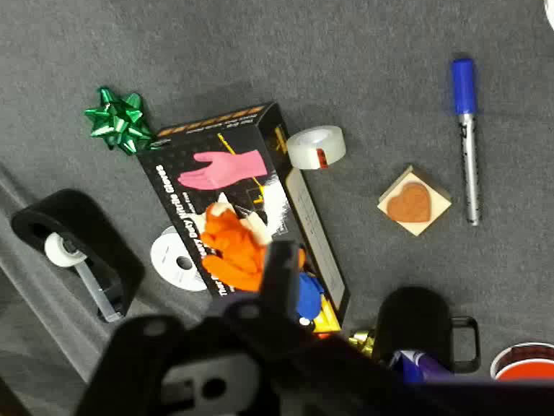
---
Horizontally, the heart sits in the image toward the right.
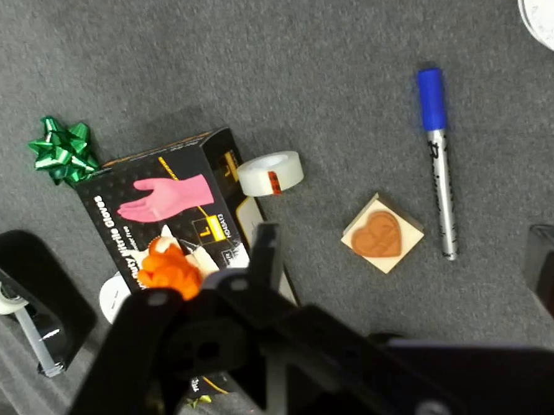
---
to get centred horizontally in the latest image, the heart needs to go left.
